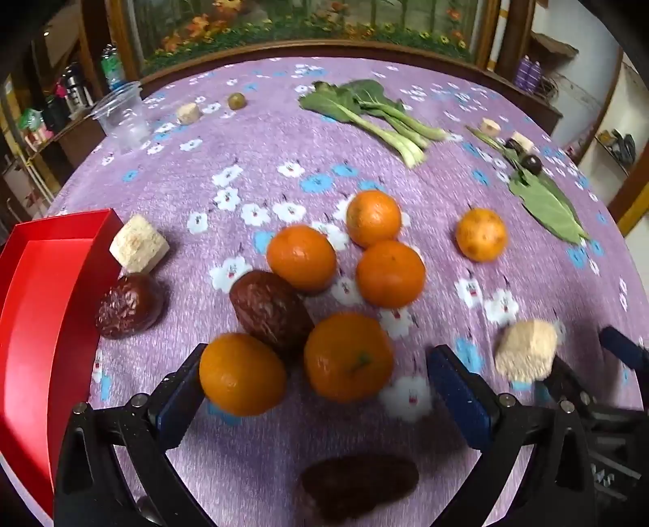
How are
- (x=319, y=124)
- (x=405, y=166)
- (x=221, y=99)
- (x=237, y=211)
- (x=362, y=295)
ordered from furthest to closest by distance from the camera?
(x=221, y=99) → (x=319, y=124) → (x=405, y=166) → (x=237, y=211) → (x=362, y=295)

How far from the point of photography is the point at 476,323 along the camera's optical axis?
118 mm

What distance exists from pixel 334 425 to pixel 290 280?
0.069 meters

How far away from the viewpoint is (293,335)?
101 mm

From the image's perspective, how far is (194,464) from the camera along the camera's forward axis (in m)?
0.081

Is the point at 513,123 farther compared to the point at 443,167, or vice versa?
the point at 513,123

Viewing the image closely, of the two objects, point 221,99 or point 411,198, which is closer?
point 411,198

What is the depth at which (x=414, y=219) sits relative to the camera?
154 millimetres

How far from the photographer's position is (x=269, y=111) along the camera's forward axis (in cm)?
24.1

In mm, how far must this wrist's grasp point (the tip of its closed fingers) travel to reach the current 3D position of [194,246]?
98

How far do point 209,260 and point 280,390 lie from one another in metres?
0.089

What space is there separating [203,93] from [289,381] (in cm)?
45.1

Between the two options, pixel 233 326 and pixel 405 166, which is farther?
pixel 405 166

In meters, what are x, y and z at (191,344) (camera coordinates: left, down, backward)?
(0.068, 0.037, -0.112)

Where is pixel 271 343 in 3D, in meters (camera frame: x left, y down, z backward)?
(0.022, 0.029, -0.100)

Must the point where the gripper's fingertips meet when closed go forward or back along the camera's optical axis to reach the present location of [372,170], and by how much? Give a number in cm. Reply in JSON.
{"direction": "forward", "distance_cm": 4.7}

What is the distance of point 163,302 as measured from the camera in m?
0.123

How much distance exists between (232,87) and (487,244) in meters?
0.422

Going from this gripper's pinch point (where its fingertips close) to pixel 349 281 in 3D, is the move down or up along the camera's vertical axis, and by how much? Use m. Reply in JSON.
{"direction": "up", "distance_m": 0.030}

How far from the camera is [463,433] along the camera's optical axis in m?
0.066

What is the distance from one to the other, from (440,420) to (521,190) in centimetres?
22.2

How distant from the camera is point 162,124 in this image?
25.2cm

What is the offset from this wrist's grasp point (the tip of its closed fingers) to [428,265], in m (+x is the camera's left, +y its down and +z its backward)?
(-0.061, -0.039, -0.005)

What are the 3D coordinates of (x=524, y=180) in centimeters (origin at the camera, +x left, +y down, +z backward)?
(-20.3, -9.4, -17.8)

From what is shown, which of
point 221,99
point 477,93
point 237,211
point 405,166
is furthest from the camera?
point 477,93

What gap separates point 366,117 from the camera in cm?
22.9

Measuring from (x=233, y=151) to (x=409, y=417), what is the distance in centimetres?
23.7
